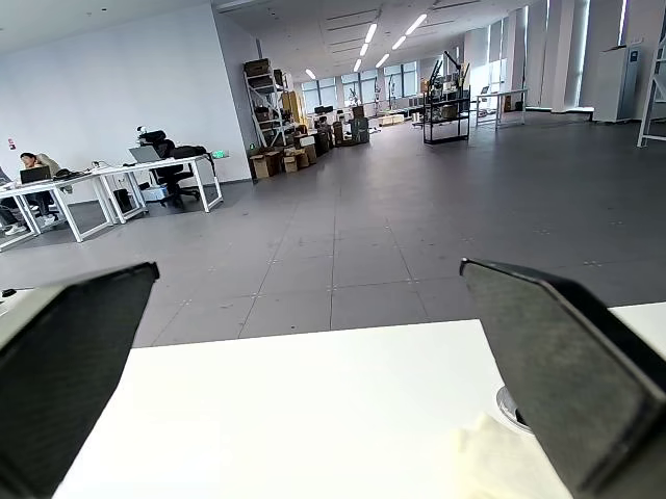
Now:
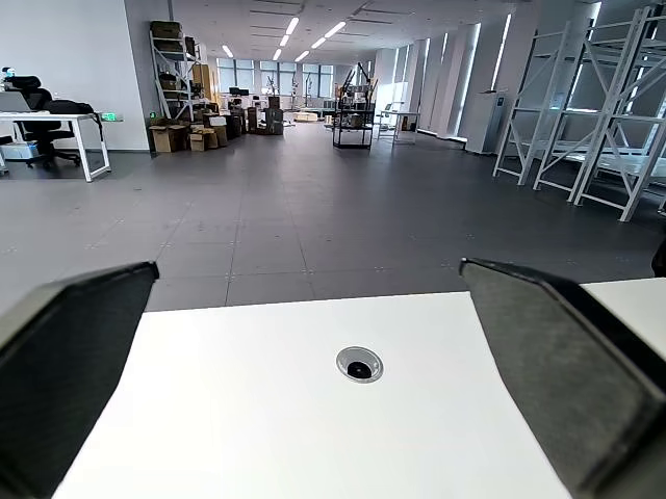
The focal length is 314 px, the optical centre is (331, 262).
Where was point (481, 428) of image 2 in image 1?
out of view
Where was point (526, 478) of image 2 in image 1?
out of view
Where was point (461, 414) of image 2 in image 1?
out of view
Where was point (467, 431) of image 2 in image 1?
out of view
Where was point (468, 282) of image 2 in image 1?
on the gripper
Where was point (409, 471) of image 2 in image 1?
out of view
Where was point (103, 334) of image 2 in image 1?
on the gripper
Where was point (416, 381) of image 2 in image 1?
hidden
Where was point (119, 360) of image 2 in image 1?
on the gripper
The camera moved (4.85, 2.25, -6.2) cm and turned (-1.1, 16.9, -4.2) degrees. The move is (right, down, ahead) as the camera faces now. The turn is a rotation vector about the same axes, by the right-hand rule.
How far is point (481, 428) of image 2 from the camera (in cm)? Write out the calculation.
Same point in image 1: out of view, so can't triangulate
Depth by eye ≈ 34.2 cm
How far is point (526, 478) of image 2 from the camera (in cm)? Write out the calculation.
Same point in image 1: out of view, so can't triangulate
Depth by eye ≈ 29.5 cm
